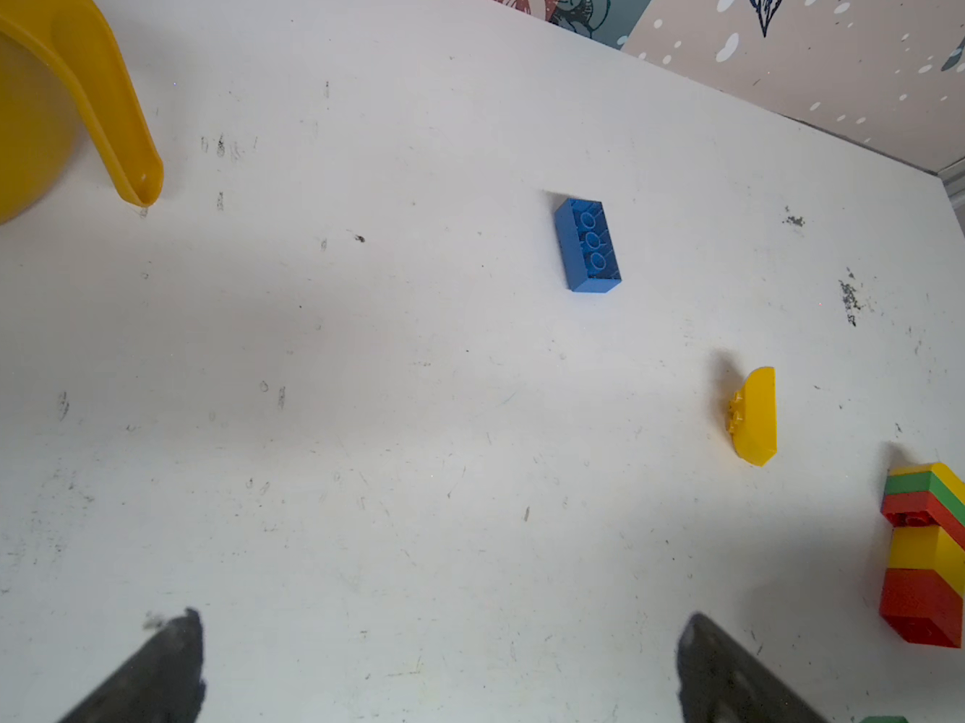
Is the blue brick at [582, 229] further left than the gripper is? No.
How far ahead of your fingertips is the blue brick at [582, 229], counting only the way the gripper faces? 11.9 in forward.
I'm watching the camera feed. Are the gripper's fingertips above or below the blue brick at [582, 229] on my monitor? Below.
